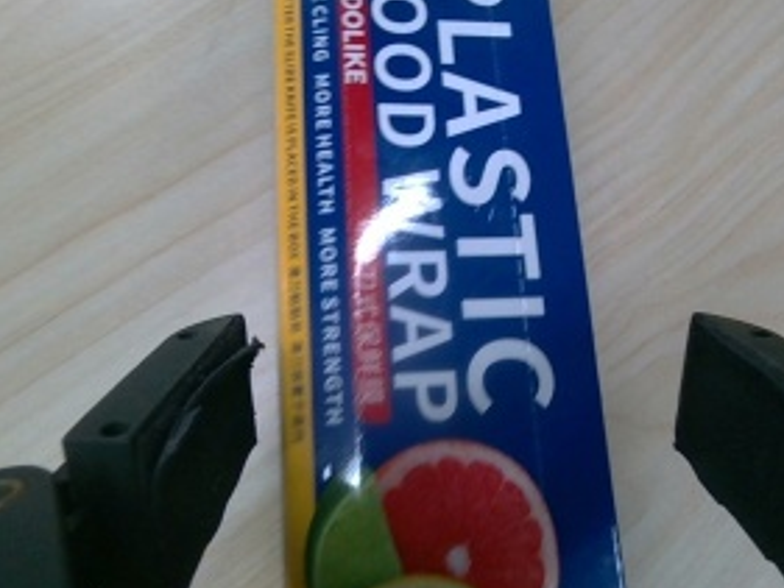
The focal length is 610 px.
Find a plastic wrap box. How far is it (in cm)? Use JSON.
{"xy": [450, 299], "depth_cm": 12.0}
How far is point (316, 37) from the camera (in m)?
0.14
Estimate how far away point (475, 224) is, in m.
0.12
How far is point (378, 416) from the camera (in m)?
0.11
